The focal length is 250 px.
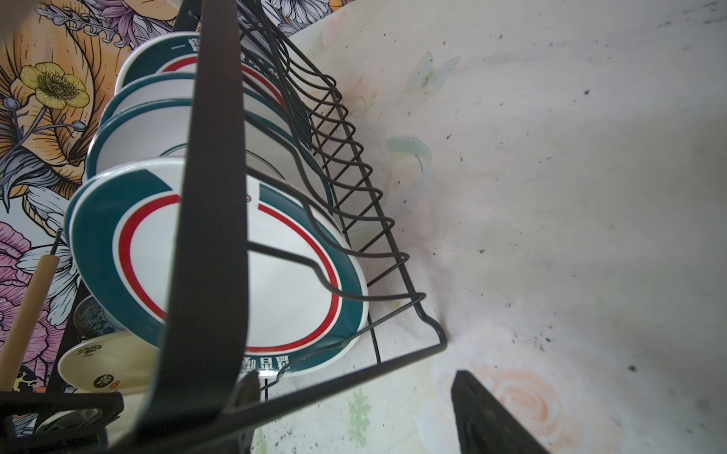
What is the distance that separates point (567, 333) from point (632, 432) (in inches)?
1.52

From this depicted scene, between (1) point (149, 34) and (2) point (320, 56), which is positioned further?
(1) point (149, 34)

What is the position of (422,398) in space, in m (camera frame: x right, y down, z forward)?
(0.043, 0.095, 0.164)

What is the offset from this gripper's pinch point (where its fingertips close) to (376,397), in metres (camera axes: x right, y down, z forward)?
(0.016, 0.056, 0.092)

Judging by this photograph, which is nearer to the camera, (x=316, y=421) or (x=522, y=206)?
(x=522, y=206)

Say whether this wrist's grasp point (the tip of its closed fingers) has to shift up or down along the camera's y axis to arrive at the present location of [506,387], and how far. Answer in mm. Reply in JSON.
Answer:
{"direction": "down", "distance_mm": 23}

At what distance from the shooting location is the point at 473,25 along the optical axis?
0.673 feet

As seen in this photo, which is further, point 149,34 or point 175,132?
point 149,34

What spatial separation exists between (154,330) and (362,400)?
0.544 feet

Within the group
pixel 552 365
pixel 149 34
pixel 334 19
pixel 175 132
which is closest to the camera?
pixel 552 365

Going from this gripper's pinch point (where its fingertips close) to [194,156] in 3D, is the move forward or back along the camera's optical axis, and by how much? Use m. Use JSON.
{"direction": "back", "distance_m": 0.038}

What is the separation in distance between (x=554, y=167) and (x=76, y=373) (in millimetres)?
385

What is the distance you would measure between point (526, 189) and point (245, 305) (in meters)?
0.165

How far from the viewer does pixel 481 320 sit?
0.152 m

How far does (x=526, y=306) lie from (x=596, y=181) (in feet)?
0.230

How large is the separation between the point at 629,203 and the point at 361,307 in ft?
0.487

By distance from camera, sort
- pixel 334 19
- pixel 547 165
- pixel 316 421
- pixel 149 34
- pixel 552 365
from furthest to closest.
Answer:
pixel 149 34 > pixel 334 19 > pixel 316 421 > pixel 547 165 > pixel 552 365

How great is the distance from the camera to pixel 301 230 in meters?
0.142

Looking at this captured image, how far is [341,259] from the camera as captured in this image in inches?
5.79

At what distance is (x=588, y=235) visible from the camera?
0.129 m

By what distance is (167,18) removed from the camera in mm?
443

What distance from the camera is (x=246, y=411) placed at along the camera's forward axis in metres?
0.063

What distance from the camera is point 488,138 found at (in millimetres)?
175

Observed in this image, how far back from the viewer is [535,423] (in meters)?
0.125

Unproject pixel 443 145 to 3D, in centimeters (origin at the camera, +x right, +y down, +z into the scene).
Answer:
(6.8, -6.9, 19.8)

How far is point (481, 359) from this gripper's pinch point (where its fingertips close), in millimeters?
92

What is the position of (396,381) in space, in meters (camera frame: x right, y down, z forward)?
(0.028, 0.093, 0.178)
